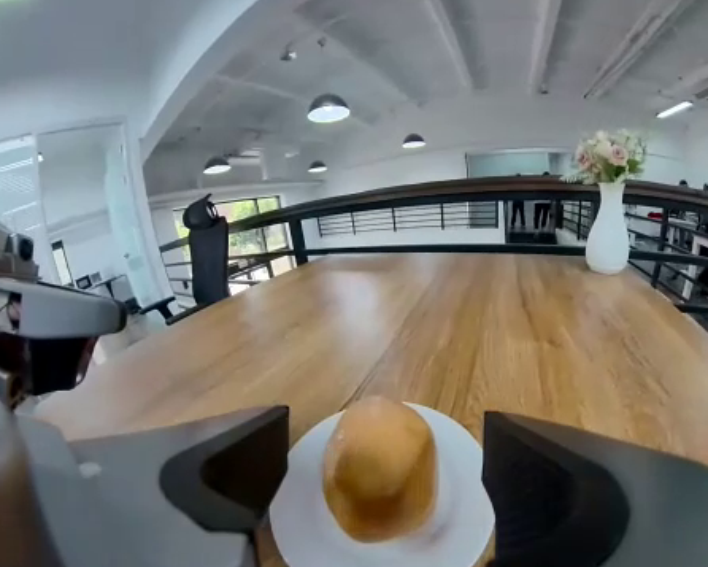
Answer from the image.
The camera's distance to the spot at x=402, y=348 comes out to 11.8 inches.
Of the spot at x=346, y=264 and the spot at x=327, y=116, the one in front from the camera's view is the spot at x=346, y=264.
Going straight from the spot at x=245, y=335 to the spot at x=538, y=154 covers 235.6 inches.
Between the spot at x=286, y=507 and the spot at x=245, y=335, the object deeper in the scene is the spot at x=245, y=335.
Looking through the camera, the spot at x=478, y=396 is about 7.9 inches away.
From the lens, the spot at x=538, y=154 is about 151.1 inches away.
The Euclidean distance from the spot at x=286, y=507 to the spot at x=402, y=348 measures 8.6 inches.
